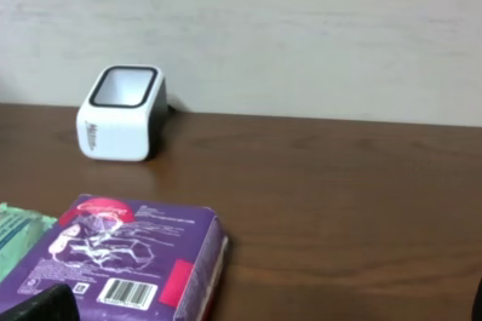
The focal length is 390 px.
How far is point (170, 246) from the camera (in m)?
0.271
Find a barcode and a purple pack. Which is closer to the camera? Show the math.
Barcode: at (125, 292), depth ≈ 23.4 cm
Purple pack: at (133, 252), depth ≈ 26.2 cm
Comparison: 23.4 < 26.2
Closer to the camera: barcode
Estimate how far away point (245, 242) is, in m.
0.360
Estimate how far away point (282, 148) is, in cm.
51.4
